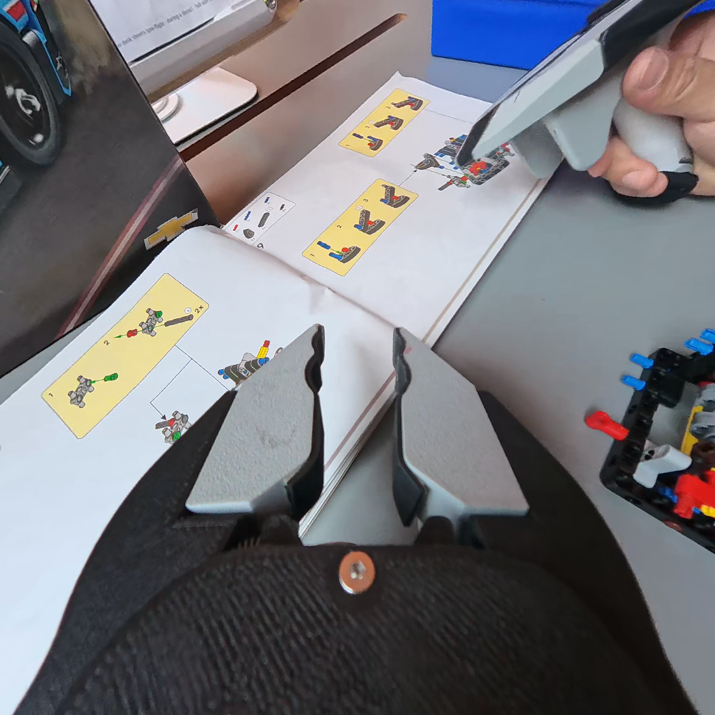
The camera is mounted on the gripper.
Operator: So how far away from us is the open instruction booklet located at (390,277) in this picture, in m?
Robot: Approx. 0.211 meters.
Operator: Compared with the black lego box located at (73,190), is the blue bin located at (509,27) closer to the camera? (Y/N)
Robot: N.
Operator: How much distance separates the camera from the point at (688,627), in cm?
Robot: Approx. 12.3 centimeters.
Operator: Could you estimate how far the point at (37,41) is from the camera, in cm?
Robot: Approx. 13.7 centimeters.
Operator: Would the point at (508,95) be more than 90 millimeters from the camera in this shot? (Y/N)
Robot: Y.
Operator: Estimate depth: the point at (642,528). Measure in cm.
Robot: Approx. 13.9 centimeters.
